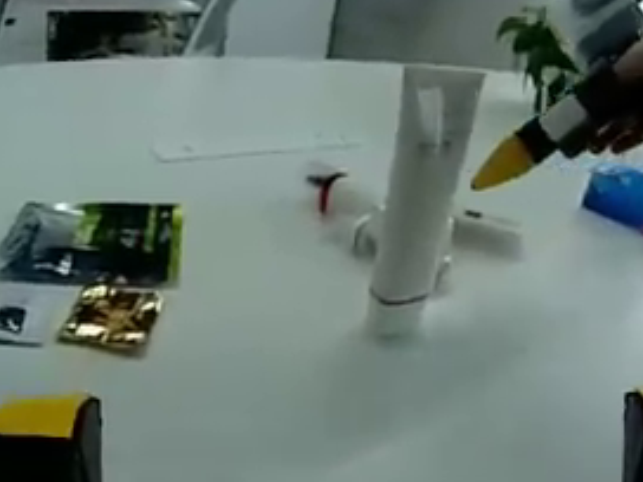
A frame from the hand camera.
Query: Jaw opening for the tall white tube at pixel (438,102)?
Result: It measures about 4 centimetres.
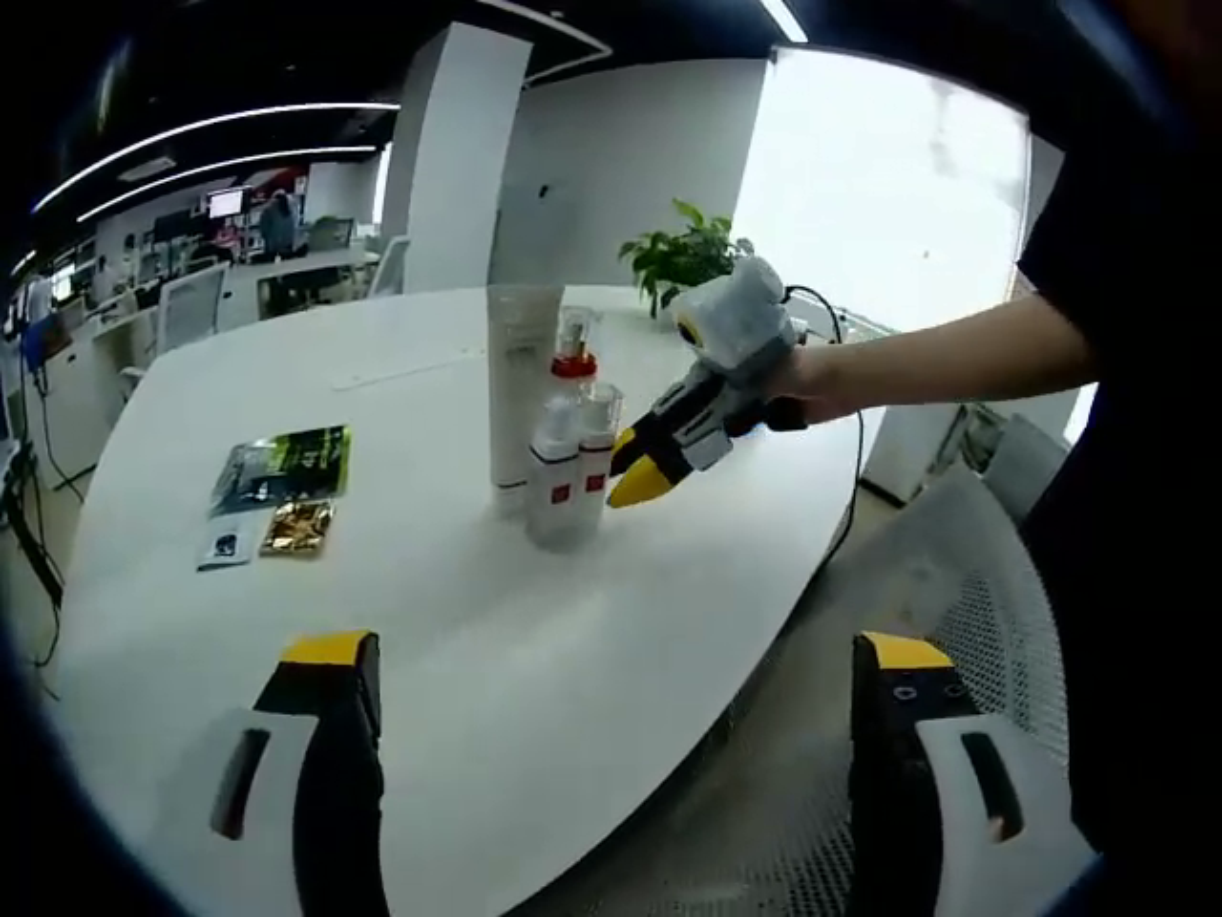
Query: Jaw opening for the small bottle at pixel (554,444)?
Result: It measures about 3 centimetres.
